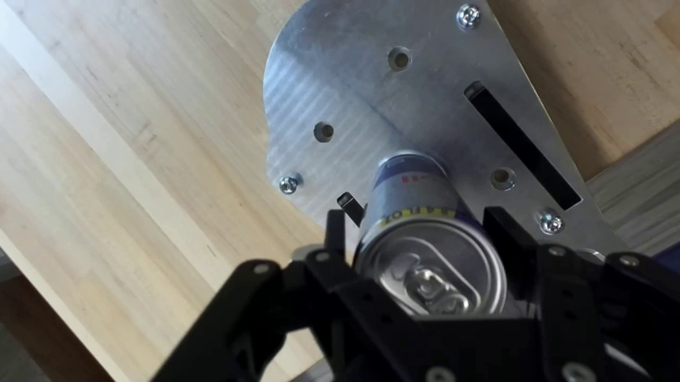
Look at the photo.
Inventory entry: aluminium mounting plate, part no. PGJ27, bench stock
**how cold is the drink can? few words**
Can't tell from a photo.

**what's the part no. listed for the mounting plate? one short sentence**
The part number is PGJ27.

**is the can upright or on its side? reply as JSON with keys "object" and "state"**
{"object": "can", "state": "upright"}

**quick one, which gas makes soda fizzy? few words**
Carbon dioxide.

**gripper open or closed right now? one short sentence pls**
It's partly open, with a can between its fingers.

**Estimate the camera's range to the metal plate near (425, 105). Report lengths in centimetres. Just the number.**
24.9

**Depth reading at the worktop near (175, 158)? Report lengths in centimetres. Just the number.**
33.5

